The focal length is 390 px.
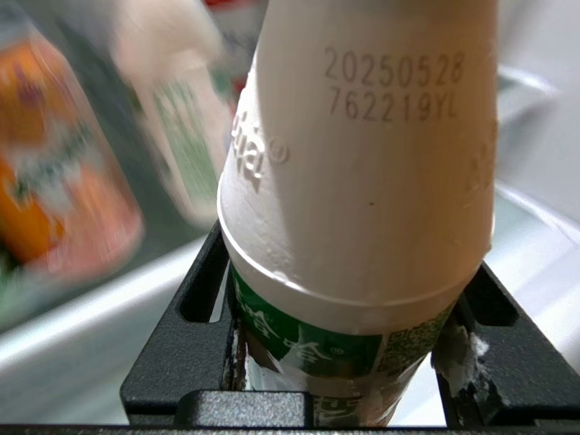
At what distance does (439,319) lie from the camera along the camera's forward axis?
0.247ft

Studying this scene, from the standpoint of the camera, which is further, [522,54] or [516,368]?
[522,54]

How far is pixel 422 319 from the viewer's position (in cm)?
7.0

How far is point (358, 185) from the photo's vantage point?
0.055 m

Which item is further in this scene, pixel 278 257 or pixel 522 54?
pixel 522 54

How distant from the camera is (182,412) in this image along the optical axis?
0.061 metres

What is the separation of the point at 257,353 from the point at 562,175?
1.172ft

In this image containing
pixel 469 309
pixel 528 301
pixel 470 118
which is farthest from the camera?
pixel 528 301

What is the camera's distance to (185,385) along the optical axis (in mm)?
66

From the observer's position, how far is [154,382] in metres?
0.066

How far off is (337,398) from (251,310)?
30 mm

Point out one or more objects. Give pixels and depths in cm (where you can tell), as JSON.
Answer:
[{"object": "white bottle", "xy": [358, 182], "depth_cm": 5.5}, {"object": "orange can", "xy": [20, 157]}]

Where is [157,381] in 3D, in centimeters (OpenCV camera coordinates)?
(-2.2, 2.8, 6.7)

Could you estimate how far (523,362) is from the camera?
0.224 feet

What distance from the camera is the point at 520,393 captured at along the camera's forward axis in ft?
0.207

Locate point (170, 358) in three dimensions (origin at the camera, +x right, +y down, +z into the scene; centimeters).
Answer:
(-2.1, 2.5, 7.1)

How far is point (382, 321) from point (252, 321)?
1.09 inches
